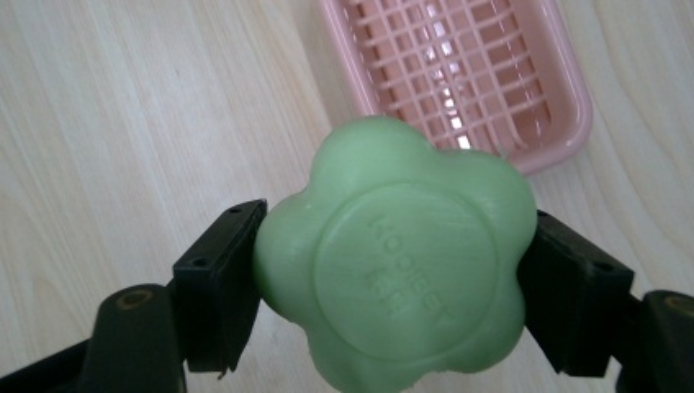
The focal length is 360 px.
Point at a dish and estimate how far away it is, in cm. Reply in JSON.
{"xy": [459, 74], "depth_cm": 15.5}
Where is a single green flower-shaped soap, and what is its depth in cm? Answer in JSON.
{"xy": [393, 261], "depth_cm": 7.0}
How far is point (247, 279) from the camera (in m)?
0.081
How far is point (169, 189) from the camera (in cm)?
17.3
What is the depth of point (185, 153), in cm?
17.3
